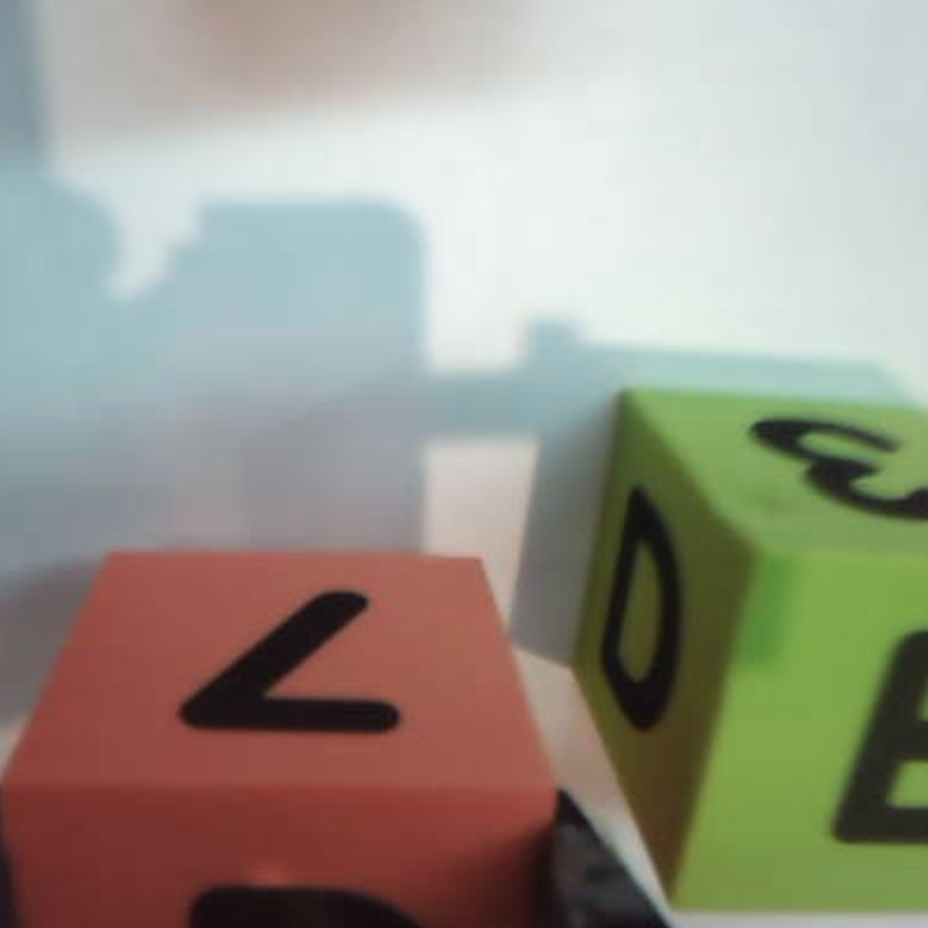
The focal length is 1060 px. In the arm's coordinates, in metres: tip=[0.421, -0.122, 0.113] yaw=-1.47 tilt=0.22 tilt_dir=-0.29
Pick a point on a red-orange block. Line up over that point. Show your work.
Red-orange block: pixel (281, 758)
Going straight down, the gripper lands at: (278, 830)
Offset right in the image ≈ 0.001 m
Offset up in the image ≈ 0.008 m
Image right, in the arm's axes = (cos(yaw), sin(yaw)) = (cos(-1.47), sin(-1.47)) = (0.101, -0.995)
Image up, in the arm's axes = (-sin(yaw), cos(yaw)) = (0.995, 0.101)
Move = offset right × image right + offset up × image up = 0.001 × (0.101, -0.995) + 0.008 × (0.995, 0.101) = (0.008, 0.000) m
Goal = tip + move = (0.421, -0.122) + (0.008, 0.000) = (0.429, -0.122) m
Length of the move = √(0.008² + 0.000²) = 0.008 m
Lined up before the move (within 0.02 m)? 0.008 < 0.02, so yes
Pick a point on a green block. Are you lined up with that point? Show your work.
Green block: pixel (842, 653)
Going straight down, the gripper lands at: (278, 830)
Offset right in the image ≈ 0.064 m
Offset up in the image ≈ 0.004 m
Image right, in the arm's axes = (cos(yaw), sin(yaw)) = (cos(-1.47), sin(-1.47)) = (0.101, -0.995)
Image up, in the arm's axes = (-sin(yaw), cos(yaw)) = (0.995, 0.101)
Move = offset right × image right + offset up × image up = 0.064 × (0.101, -0.995) + 0.004 × (0.995, 0.101) = (0.010, -0.063) m
Goal = tip + move = (0.421, -0.122) + (0.010, -0.063) = (0.431, -0.185) m
Length of the move = √(0.010² + (-0.063)²) = 0.064 m
Lined up (within 0.02 m)? 0.064 ≥ 0.02, so no
